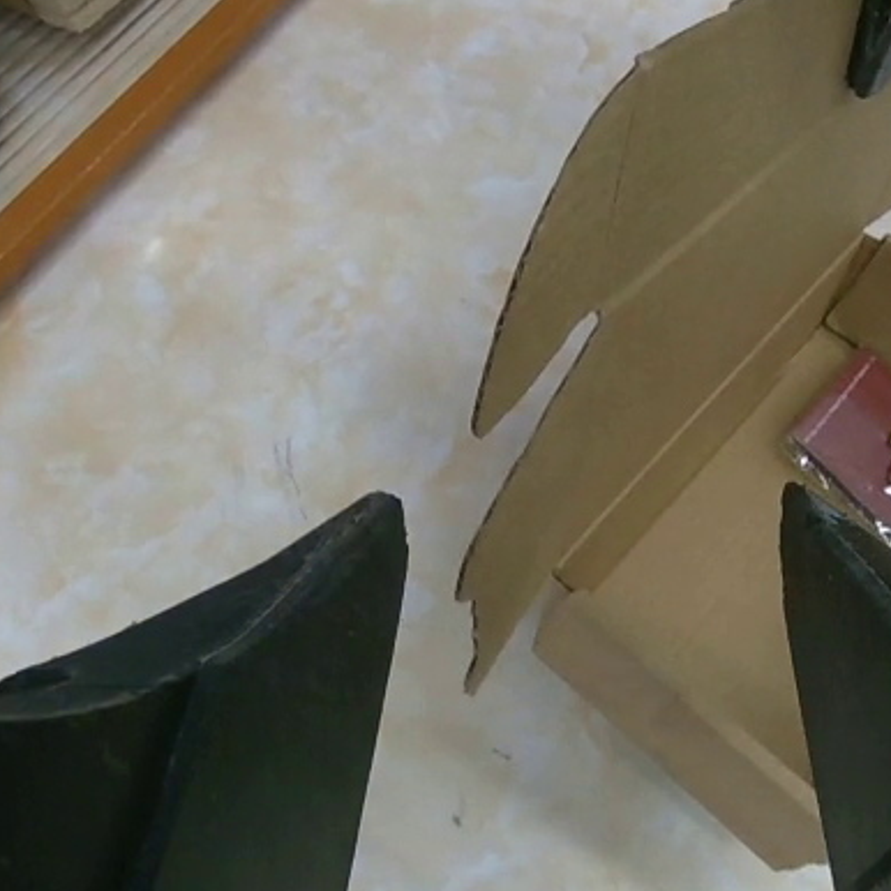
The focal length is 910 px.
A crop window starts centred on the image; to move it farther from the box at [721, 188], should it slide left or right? Left.
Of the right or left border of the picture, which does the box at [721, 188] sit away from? Left.
